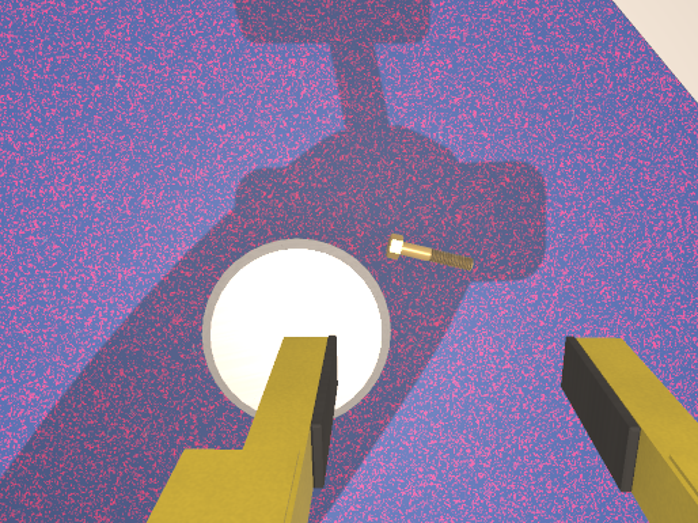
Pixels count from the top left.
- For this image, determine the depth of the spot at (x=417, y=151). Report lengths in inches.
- 13.0in
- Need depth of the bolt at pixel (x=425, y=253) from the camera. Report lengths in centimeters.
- 32.1cm
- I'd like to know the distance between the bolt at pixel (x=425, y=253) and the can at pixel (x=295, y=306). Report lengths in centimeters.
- 12.3cm
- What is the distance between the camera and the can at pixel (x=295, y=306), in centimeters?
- 21.9cm
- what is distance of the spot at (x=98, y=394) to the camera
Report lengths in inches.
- 12.8in
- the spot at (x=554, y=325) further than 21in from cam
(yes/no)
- no
